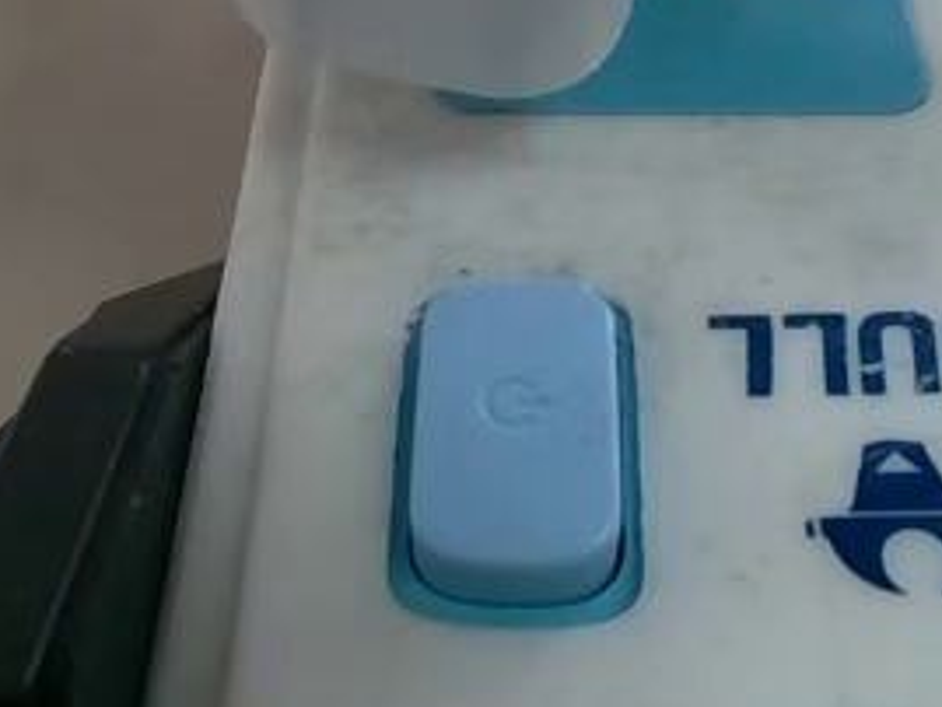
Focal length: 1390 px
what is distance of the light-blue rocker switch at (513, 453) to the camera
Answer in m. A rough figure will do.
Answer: Estimated at 0.07 m.
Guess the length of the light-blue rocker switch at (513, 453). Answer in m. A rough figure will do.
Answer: 0.02 m or so.
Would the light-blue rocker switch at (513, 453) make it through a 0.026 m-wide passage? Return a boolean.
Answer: True
